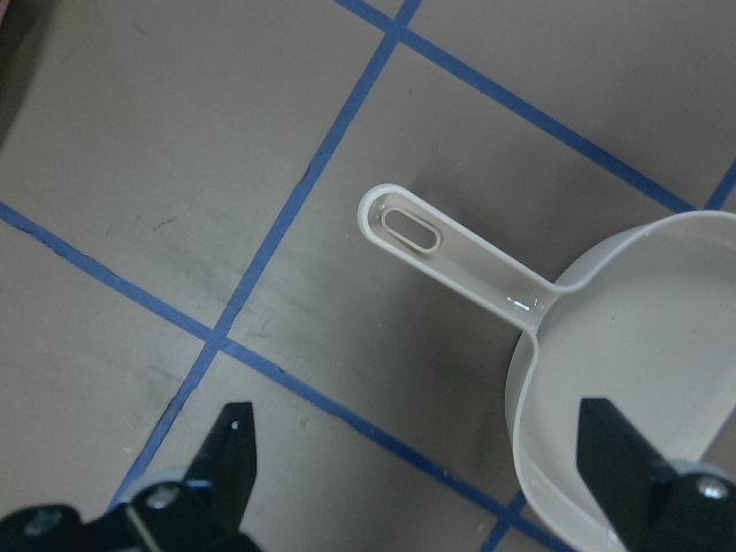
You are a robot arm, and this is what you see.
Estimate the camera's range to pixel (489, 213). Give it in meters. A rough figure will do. 0.36 m
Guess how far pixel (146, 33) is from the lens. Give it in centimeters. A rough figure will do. 35 cm
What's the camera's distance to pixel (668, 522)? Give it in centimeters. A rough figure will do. 8 cm
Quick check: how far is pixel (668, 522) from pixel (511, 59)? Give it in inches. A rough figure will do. 13 in
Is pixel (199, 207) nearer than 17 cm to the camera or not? Nope
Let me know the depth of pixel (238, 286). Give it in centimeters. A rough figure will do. 37 cm
